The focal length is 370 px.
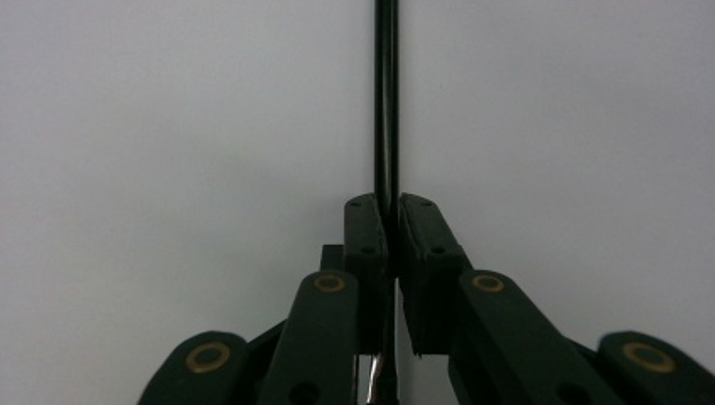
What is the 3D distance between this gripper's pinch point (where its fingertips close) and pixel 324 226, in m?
0.019

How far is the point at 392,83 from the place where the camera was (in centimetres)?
10.7

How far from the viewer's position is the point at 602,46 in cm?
11.4

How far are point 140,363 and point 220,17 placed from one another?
4.44 inches

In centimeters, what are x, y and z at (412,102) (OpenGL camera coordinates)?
(1.7, 3.1, -11.5)

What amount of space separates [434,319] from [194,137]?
9.2 centimetres

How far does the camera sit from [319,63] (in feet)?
0.382

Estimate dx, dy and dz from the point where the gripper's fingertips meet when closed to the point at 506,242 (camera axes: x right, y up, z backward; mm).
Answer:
(37, -6, -1)

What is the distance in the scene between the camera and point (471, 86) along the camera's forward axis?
115 millimetres

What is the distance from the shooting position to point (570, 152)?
4.47 inches

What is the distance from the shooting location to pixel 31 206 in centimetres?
11.7

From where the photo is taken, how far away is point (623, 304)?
0.111 metres

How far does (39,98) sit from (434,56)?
12.8 centimetres

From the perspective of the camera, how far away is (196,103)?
0.117m

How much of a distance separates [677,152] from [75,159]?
190 millimetres

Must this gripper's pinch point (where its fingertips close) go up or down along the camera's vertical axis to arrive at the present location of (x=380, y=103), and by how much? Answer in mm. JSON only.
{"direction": "up", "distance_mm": 36}

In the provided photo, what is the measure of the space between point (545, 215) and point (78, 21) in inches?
6.38

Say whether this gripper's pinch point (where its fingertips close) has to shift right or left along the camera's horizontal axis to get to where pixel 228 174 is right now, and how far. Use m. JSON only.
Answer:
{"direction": "left", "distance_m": 0.049}

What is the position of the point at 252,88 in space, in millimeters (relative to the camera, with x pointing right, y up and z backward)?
(-33, 36, -117)

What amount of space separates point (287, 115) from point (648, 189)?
0.376 ft

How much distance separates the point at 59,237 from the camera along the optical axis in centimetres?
11.6

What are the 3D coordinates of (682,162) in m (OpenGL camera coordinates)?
(0.100, 0.012, -0.112)
